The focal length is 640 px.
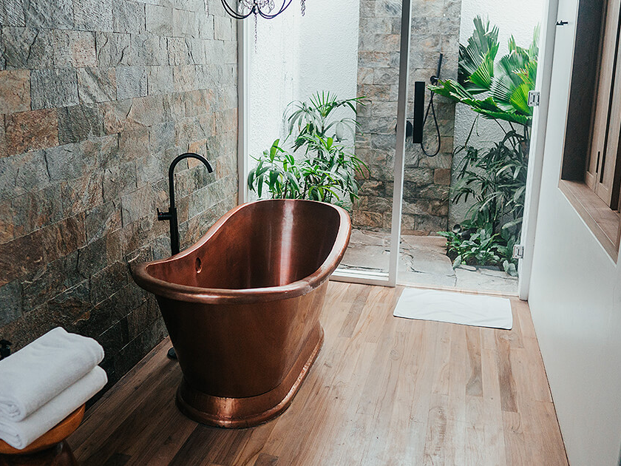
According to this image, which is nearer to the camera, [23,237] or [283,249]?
[23,237]

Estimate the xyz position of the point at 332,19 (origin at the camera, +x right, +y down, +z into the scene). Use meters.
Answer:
(0.13, -1.30, 3.95)

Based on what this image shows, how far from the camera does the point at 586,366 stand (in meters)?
2.30

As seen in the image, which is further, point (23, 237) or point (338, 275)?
point (338, 275)

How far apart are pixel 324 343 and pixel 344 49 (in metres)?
1.81

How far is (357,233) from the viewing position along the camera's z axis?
14.2 feet

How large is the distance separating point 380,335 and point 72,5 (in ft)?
7.37

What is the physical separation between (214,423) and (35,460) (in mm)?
954

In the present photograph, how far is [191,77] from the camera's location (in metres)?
3.42

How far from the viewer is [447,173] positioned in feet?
13.2

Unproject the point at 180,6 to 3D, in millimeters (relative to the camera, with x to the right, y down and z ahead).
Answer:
(-661, -1154, 3241)

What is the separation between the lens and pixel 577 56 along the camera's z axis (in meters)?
3.05

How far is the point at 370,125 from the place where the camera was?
4079mm

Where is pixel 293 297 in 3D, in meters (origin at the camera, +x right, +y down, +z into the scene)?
(-0.07, 0.25, 2.48)

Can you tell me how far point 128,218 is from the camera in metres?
2.90

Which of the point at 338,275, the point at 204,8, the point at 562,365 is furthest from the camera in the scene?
the point at 338,275

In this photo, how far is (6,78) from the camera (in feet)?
6.77

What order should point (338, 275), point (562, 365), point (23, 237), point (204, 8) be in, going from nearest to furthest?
point (23, 237) → point (562, 365) → point (204, 8) → point (338, 275)

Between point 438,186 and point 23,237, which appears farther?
point 438,186

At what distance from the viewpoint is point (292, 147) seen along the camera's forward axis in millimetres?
4247

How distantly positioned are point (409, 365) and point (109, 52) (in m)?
2.02

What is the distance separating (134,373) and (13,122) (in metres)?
1.38

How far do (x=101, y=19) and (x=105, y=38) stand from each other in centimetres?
7
